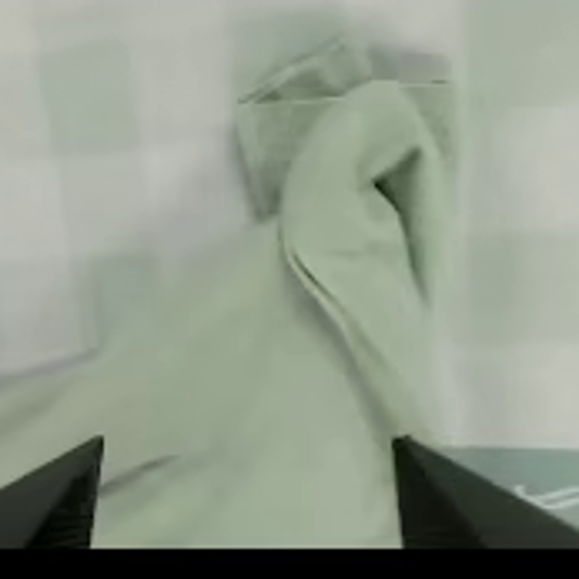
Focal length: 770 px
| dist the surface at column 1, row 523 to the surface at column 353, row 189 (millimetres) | 178 |
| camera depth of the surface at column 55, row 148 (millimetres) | 306 |
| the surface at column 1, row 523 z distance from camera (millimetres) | 136 |
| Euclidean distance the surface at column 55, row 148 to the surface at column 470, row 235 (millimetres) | 165 |
